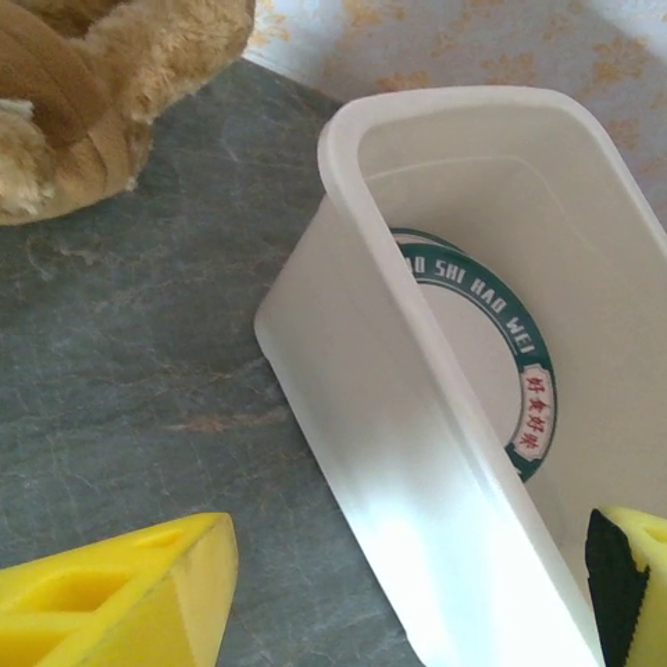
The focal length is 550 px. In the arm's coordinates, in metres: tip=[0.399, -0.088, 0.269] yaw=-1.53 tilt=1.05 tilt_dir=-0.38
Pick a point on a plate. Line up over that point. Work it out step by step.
Plate: pixel (502, 361)
Spot straight below the gripper: (136, 584)
Error right in the image ≈ 0.219 m
Error up in the image ≈ 0.158 m
Image right, in the arm's axes = (cos(yaw), sin(yaw)) = (cos(-1.53), sin(-1.53)) = (0.041, -0.999)
Image up, in the arm's axes = (-sin(yaw), cos(yaw)) = (0.999, 0.041)
Move = error right * image right + error up * image up = 0.219 * (0.041, -0.999) + 0.158 * (0.999, 0.041) = (0.167, -0.212) m
Goal = tip + move = (0.399, -0.088) + (0.167, -0.212) = (0.566, -0.300) m
Distance to move = sqrt(0.167^2 + (-0.212)^2) = 0.270 m
Lined up before the move (within 0.02 m)? 0.270 >= 0.02, so no
